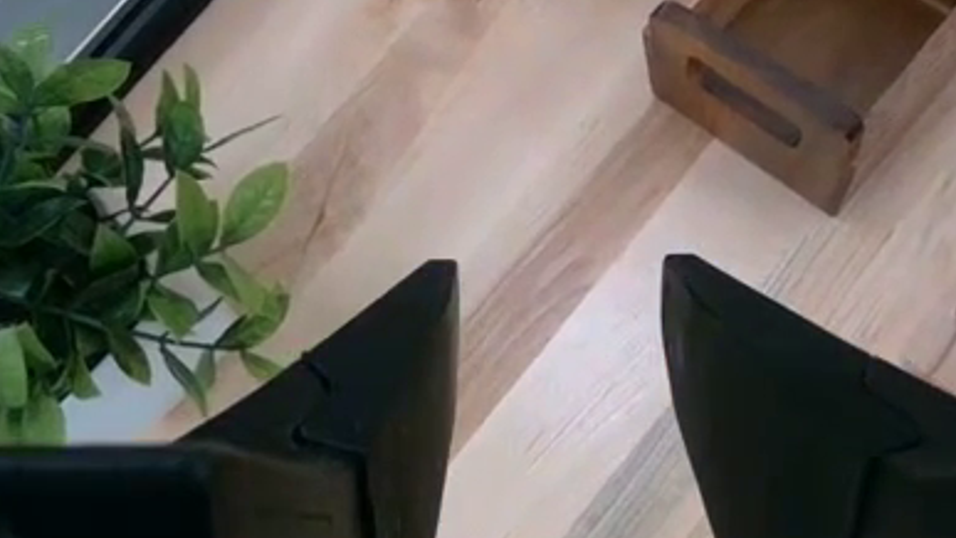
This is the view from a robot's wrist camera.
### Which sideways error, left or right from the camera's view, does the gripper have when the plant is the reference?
Right

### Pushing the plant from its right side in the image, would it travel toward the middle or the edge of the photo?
The edge

